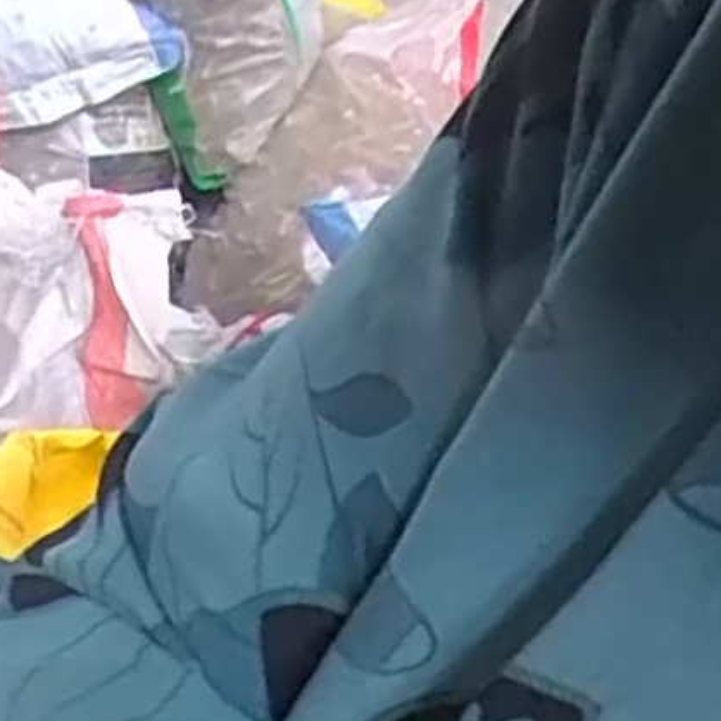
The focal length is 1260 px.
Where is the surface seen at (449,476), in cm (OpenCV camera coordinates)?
(1.8, 2.4, 25.6)

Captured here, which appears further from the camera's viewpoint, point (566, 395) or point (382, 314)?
point (382, 314)

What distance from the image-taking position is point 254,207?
5.787 feet

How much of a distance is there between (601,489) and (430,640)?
0.05 metres

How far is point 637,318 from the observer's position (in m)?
0.24

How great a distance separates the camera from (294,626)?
0.984 ft

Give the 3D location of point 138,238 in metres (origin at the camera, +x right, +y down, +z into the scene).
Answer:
(-0.164, -0.090, 0.920)

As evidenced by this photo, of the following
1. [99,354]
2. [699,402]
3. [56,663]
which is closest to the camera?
[699,402]

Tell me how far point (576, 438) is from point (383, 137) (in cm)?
156.7

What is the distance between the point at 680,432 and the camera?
0.775 ft

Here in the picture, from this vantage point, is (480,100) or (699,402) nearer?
(699,402)

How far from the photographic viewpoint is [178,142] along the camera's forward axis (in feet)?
5.76

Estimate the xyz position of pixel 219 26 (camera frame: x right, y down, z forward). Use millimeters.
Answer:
(-188, -444, 1673)

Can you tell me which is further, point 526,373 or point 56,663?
point 56,663

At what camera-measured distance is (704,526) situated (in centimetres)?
21.6

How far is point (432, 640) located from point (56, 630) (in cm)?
9.9

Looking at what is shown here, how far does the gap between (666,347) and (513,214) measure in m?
0.05

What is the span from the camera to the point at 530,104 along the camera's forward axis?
265mm

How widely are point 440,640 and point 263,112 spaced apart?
1.56 meters

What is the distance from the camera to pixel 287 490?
29.3 cm

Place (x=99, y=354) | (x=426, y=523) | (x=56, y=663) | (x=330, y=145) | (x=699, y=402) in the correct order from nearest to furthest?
(x=699, y=402), (x=426, y=523), (x=56, y=663), (x=99, y=354), (x=330, y=145)

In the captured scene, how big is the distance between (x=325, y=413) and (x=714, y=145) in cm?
10.5

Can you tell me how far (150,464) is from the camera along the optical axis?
33.3 cm
